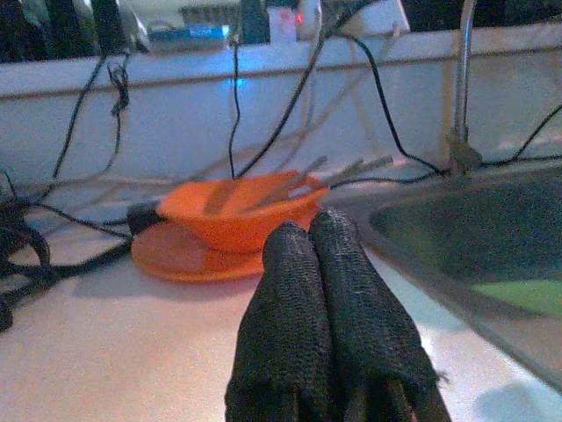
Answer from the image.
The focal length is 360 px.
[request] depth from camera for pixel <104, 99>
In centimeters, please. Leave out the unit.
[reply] 48.8
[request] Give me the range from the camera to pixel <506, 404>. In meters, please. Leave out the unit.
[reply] 0.173
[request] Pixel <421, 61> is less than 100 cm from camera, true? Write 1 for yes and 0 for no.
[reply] 1
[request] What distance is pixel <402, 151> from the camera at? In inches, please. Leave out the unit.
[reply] 21.2
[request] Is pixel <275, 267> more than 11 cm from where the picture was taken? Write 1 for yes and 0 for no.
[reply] 0
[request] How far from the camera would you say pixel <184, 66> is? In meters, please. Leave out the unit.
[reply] 0.496
